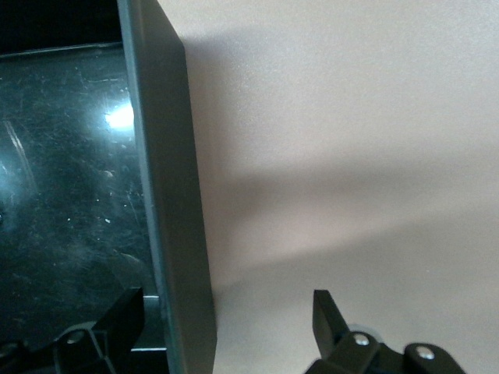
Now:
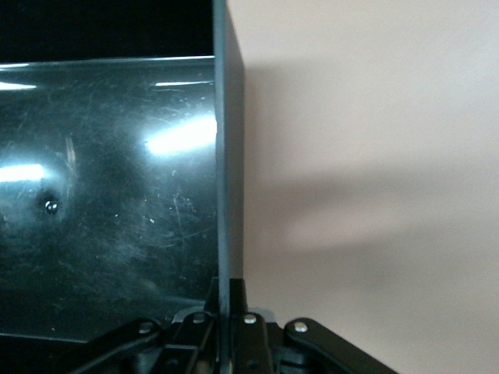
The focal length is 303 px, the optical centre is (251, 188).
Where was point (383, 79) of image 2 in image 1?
out of view
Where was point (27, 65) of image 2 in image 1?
out of view
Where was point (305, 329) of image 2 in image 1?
on the gripper
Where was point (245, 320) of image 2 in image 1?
on the gripper
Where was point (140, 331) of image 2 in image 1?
on the gripper
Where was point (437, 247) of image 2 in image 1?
out of view
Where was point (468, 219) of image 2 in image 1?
out of view
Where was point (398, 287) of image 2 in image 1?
out of view
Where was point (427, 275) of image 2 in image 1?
out of view
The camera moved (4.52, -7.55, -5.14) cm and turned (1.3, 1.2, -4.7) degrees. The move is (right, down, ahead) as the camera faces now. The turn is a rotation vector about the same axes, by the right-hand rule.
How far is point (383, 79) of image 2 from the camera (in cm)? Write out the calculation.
Match in image 1: out of view, so can't triangulate
Depth by eye ≈ 23.0 cm
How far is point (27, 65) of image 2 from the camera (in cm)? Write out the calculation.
Match in image 1: out of view, so can't triangulate
Depth by eye ≈ 22.7 cm
